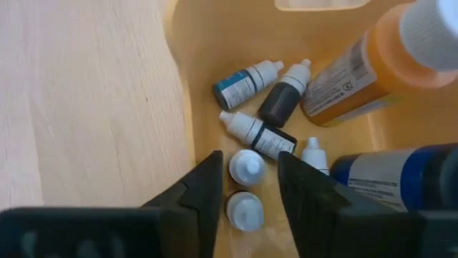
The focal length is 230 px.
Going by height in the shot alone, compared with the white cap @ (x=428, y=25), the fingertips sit lower.
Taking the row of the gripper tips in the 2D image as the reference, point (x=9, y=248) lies below it.
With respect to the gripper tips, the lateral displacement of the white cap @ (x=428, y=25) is 5.2 cm to the right.
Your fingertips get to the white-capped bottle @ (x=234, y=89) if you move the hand 0.7 cm to the left, 2.9 cm up and 4.0 cm forward.
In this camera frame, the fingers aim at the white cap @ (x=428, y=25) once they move up.
